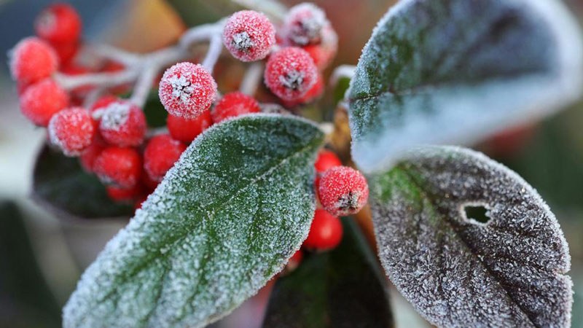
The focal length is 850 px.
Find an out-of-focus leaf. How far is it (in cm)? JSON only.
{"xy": [72, 189], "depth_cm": 11.8}
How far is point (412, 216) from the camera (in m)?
0.095
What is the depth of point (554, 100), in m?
0.069
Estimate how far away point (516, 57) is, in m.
0.074
